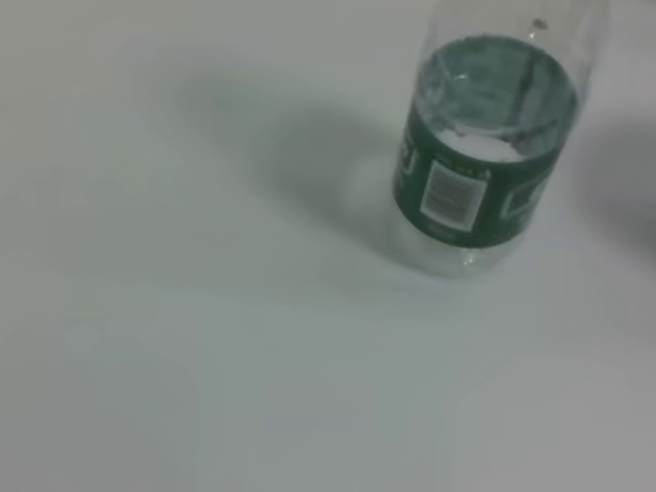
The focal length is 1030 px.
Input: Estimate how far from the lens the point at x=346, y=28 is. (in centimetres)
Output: 51.0
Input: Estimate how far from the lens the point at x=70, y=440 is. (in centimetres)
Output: 35.3
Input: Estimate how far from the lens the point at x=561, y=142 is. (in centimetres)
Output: 36.7
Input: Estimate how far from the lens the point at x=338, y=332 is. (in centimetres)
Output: 39.3
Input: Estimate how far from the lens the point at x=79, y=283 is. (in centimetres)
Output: 39.7
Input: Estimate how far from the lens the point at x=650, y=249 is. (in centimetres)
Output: 43.6
